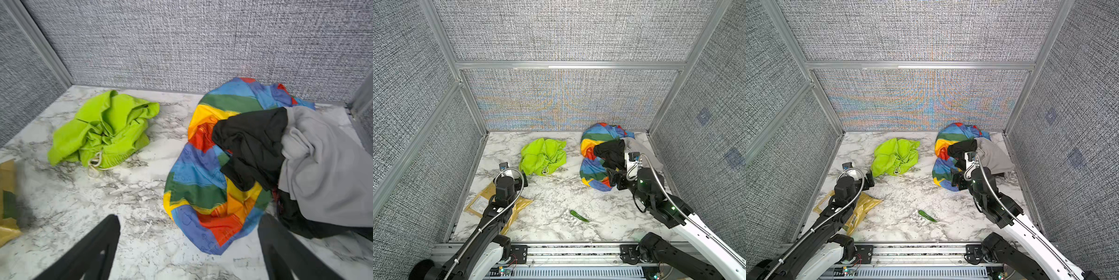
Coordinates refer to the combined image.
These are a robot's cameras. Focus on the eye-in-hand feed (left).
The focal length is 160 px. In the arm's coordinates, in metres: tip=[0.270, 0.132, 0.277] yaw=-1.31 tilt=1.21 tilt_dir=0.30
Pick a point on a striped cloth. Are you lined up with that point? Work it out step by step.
Striped cloth: at (202, 174)
Going straight down, the gripper lands at: (203, 266)
Gap right in the picture: about 0.010 m
Gap up in the picture: about 0.160 m
Picture right, in the arm's axes = (cos(yaw), sin(yaw)) = (cos(-1.31), sin(-1.31)) = (0.258, -0.966)
Picture up, in the arm's axes = (-sin(yaw), cos(yaw)) = (0.966, 0.258)
Move = gap right * picture right + gap up * picture up = 0.010 * (0.258, -0.966) + 0.160 * (0.966, 0.258) = (0.157, 0.032) m
New position = tip + move = (0.270, 0.132) + (0.157, 0.032) = (0.427, 0.164) m
Distance to move = sqrt(0.157^2 + 0.032^2) = 0.160 m
Lined up (within 0.02 m)? 0.160 >= 0.02, so no
